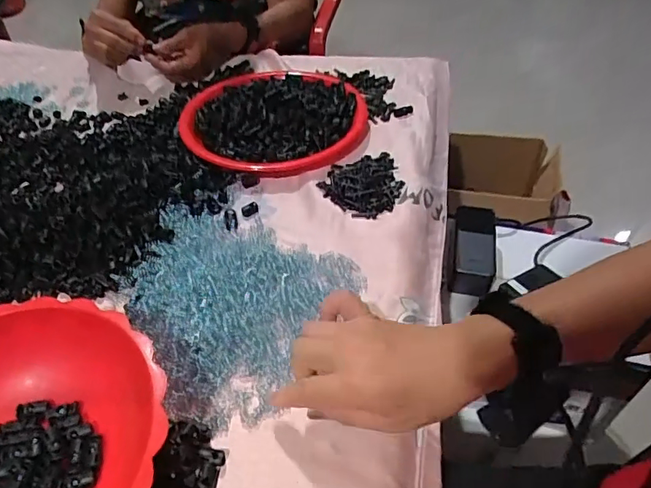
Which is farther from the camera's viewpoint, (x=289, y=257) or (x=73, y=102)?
(x=73, y=102)

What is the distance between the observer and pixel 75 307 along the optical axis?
406mm

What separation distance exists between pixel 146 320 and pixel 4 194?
31.7 cm

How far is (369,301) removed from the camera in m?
0.492

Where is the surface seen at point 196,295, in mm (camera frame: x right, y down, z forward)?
(-130, 51, 481)

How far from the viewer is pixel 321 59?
34.30 inches

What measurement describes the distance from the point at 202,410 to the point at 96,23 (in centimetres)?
65.4

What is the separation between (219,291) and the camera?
19.07 inches

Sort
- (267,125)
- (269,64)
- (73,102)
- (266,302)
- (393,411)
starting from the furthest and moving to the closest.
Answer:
(269,64), (73,102), (267,125), (266,302), (393,411)

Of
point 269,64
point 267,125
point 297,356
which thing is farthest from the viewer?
point 269,64

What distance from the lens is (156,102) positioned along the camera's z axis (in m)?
0.787

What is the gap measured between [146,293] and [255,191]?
0.203 m

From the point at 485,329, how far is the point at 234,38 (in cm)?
72.5

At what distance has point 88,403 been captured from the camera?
1.346ft

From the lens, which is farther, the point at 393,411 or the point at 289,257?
the point at 289,257

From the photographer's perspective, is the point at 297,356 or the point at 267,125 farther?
the point at 267,125

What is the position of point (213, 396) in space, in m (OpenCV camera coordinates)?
(-0.097, 0.132, 0.416)

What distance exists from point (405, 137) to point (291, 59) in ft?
1.000

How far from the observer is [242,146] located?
65.7 cm

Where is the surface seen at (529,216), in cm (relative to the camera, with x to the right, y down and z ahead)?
(45.9, -6.1, 118.4)

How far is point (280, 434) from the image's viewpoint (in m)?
0.397

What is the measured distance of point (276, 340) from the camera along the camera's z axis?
0.460 metres

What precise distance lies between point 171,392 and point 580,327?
0.324 meters
